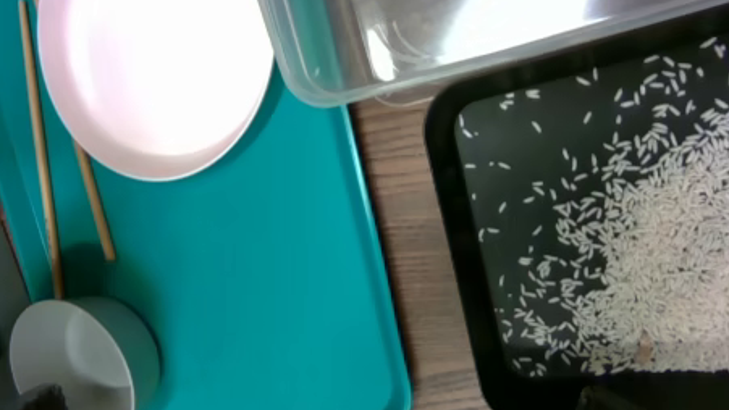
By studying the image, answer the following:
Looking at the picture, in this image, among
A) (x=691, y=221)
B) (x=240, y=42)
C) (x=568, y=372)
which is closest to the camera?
(x=691, y=221)

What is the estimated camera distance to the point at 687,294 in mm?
282

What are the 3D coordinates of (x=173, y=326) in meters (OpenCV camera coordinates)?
(-0.145, 0.093, 0.385)

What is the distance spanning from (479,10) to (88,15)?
265mm

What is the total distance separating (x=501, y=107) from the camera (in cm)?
29.4

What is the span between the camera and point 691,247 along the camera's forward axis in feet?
0.913

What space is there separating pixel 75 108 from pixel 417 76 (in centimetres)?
24.7

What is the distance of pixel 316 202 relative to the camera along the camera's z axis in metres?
0.336

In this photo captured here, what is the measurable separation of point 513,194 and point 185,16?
0.236 meters

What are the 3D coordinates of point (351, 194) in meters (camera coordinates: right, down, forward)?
(-0.009, -0.006, 0.328)

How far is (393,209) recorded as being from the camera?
1.060ft

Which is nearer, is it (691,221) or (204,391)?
(691,221)

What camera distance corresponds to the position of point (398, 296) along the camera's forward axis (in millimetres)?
331

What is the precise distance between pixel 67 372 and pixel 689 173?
1.506 feet

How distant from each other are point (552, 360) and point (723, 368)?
0.081 m

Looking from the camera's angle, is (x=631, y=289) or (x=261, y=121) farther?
(x=261, y=121)

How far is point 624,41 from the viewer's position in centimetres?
27.1

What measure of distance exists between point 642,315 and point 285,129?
230 mm

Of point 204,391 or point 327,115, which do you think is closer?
point 327,115

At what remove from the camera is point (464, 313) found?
0.314 metres

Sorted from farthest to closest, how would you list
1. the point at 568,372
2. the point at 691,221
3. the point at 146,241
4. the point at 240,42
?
1. the point at 146,241
2. the point at 240,42
3. the point at 568,372
4. the point at 691,221

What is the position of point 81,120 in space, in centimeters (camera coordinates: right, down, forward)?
(-20.2, -6.1, 35.9)

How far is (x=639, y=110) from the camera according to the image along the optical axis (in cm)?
27.5
